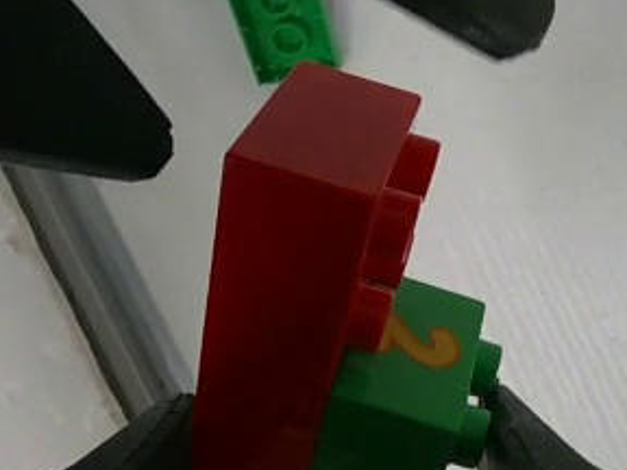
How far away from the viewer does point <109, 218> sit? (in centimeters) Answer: 34.9 centimeters, roughly.
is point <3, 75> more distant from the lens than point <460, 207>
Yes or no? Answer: no
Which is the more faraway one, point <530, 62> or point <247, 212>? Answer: Point <530, 62> lies farther out.
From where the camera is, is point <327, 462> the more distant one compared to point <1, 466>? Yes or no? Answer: no
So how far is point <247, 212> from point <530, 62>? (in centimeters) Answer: Approximately 22.4 centimeters.
